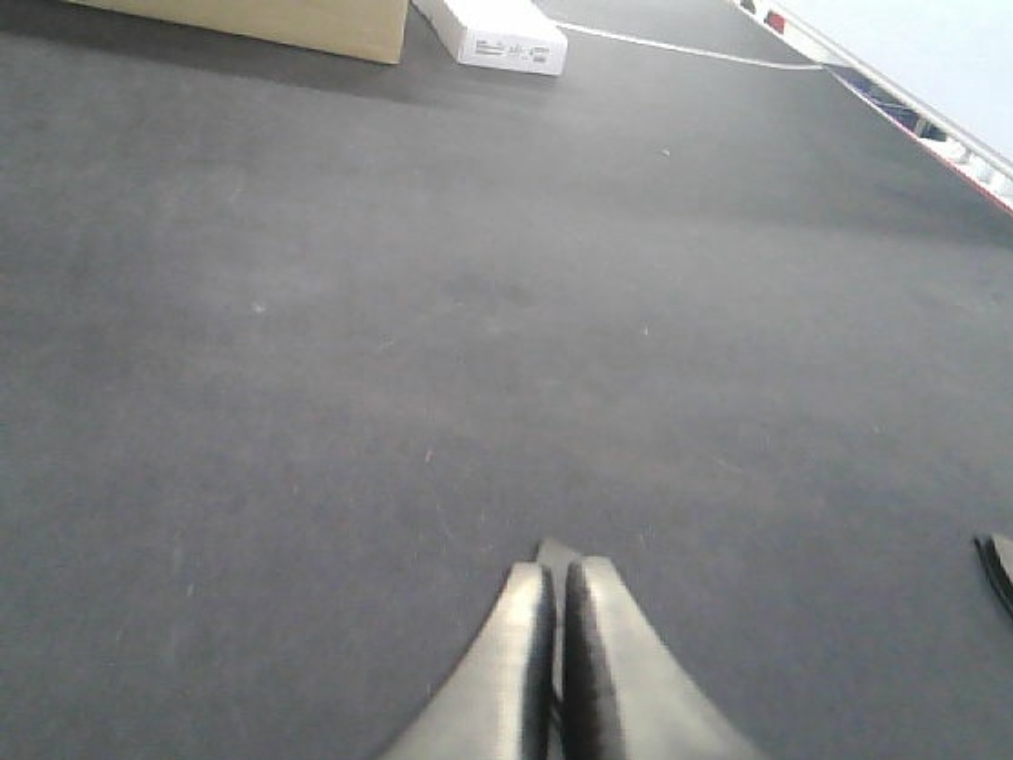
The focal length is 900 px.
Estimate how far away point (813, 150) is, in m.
1.159
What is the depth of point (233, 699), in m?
0.357
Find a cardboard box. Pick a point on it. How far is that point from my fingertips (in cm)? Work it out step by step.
Where the fingertips would meet: at (563, 620), depth ≈ 12.0 cm
Cardboard box: at (499, 35), depth ≈ 108.8 cm
Ahead = object depth - fingertip depth = 108.8 - 12.0 = 96.8 cm
Right of the fingertips ≈ -7.6 cm
Down from the fingertips ≈ -46.6 cm
Distance = sqrt(ahead^2 + right^2 + down^2) = sqrt(96.8^2 + (-7.6)^2 + (-46.6)^2) = 107.7 cm
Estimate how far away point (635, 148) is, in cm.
100.4
